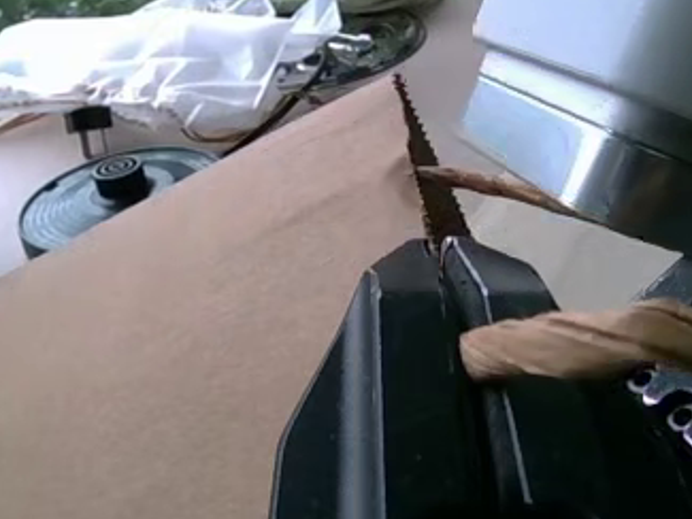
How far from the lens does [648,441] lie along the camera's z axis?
0.061 metres

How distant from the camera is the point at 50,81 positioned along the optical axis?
0.597 meters

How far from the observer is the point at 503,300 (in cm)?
7.3

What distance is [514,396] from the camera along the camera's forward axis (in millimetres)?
63

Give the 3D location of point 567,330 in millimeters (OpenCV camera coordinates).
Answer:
(17, 6, 65)

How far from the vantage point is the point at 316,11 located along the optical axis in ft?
2.009

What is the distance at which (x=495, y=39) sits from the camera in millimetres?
101

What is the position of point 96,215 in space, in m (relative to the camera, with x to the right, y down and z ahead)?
(-0.131, -0.023, 0.454)

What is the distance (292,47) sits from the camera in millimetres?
586

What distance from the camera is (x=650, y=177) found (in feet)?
0.287

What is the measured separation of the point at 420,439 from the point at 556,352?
1.3cm

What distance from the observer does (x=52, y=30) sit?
0.645 m

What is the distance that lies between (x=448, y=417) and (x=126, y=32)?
59.6cm

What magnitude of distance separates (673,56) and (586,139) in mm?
12

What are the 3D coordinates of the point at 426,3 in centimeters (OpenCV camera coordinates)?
(7.8, -23.9, 77.3)
